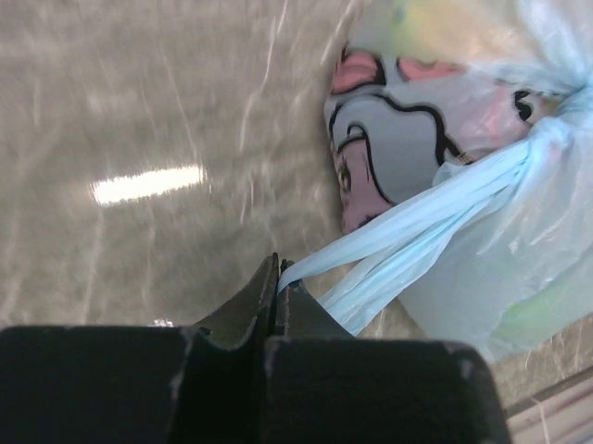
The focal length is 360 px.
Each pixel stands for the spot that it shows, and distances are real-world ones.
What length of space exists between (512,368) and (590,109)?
29.2 cm

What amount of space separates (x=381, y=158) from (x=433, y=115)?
0.131ft

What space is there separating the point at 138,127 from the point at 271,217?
0.391ft

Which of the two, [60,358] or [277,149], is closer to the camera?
[60,358]

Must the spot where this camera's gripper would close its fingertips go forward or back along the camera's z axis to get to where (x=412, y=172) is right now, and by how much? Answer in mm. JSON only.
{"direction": "forward", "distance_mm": 68}

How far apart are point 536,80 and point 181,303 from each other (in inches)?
10.45

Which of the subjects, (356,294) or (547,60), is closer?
(356,294)

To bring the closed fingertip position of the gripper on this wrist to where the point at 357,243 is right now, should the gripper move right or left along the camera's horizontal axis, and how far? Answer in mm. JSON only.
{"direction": "right", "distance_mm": 30}

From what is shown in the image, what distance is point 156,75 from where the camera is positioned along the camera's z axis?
0.26 m

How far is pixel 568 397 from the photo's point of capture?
1.283ft

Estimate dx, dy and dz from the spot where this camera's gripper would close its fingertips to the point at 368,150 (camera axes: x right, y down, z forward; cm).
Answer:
(5.4, -6.6, 8.8)

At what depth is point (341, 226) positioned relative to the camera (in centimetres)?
30.9

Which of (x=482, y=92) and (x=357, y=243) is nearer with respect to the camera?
(x=357, y=243)

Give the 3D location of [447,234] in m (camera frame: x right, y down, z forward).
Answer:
(0.066, 0.004, 0.157)

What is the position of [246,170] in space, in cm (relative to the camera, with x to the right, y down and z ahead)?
(-3.8, -4.2, 28.5)

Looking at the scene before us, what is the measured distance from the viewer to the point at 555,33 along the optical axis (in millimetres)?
183

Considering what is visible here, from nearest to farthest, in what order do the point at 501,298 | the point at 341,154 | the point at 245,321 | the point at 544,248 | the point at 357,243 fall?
1. the point at 245,321
2. the point at 357,243
3. the point at 544,248
4. the point at 501,298
5. the point at 341,154

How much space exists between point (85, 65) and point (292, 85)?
0.494ft

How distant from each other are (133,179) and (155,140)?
33mm

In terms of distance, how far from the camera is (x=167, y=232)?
0.880 ft

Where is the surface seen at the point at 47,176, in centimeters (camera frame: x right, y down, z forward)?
(-16.9, -3.3, 24.5)

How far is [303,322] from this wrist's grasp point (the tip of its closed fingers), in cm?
6.6

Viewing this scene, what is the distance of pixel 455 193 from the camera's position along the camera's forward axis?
15.4 centimetres

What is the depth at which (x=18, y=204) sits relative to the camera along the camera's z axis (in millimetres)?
240

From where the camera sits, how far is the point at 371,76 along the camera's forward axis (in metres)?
0.24

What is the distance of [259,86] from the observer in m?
0.29

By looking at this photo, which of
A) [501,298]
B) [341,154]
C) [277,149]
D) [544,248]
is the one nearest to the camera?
[544,248]
